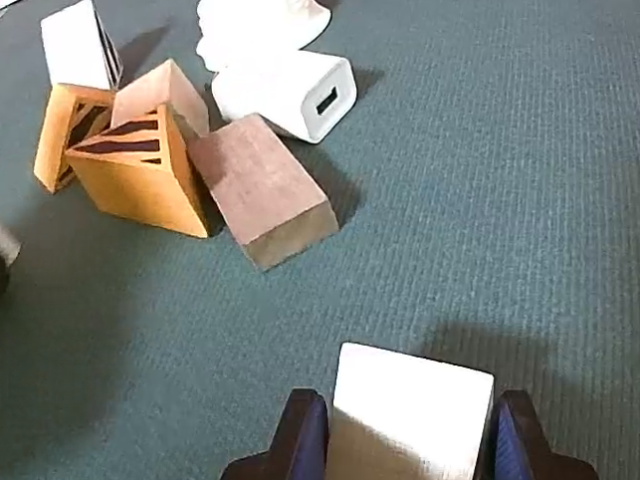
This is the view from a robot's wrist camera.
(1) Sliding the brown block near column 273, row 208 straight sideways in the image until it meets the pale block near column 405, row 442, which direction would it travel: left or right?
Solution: right
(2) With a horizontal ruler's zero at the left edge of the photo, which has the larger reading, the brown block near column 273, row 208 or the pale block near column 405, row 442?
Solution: the pale block
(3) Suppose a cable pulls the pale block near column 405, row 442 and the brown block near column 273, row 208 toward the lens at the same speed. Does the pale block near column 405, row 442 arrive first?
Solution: yes
